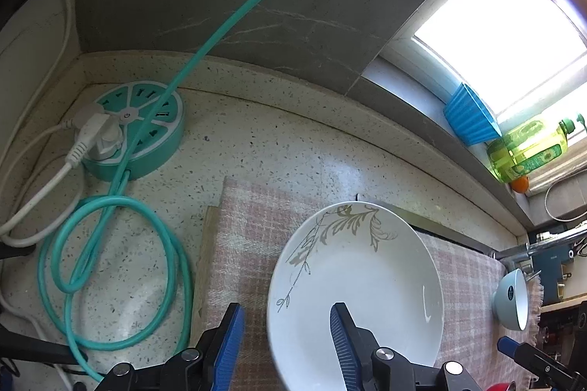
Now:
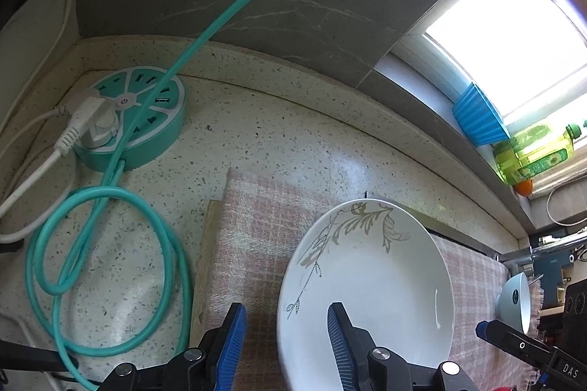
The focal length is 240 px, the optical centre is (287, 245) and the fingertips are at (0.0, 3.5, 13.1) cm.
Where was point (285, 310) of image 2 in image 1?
[275, 304]
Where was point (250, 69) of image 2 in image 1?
[244, 81]
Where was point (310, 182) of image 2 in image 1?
[302, 186]
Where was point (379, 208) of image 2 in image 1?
[364, 210]
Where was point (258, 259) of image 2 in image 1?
[252, 259]
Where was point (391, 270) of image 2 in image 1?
[379, 267]
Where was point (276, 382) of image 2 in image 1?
[269, 372]
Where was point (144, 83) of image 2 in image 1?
[145, 97]
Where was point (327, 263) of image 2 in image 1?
[316, 262]
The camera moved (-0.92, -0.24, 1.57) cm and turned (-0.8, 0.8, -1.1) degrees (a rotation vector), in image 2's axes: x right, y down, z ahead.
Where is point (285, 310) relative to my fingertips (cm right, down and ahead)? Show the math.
Match in image 1: (275, 304)
Lens distortion: small
With the camera's turn undone = (275, 304) rotated by (0.8, -0.8, 1.1) degrees = (271, 300)
Parallax in x = 271 - 285 = -14 px
Pixels from centre = 271 - 287 = -16 px
Depth = (focal length * move right - pixels from centre * move ahead) / parallax = (240 * (-0.92) - (-16) * 1.57) / (-14) = (-220.8 - (-25.12)) / (-14) = -195.68 / (-14) = 14.0 cm
Right of the camera = (x - centre x) * depth / focal length = (285 - 287) * 14.0 / 240 = -0.1 cm
Down from the camera = (y - centre y) * depth / focal length = (310 - 245) * 14.0 / 240 = 3.8 cm
Offset = (right, down, depth) - fingertips = (-0.1, 3.8, 14.0) - (0.0, 3.5, 13.1) = (-0.1, 0.3, 0.9) cm
If I closed now, would that point be between the fingertips? maybe
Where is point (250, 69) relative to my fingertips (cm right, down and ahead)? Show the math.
Match in image 1: (244, 81)
Lens distortion: too large to triangulate
Estimated depth ≈ 20.5 cm
Right of the camera ≈ -3.9 cm
Down from the camera ≈ -18.9 cm
Offset = (right, down, depth) - fingertips = (-3.9, -18.9, 20.5) - (0.0, 3.5, 13.1) = (-3.9, -22.4, 7.4) cm
If I closed now, would that point be between the fingertips? no
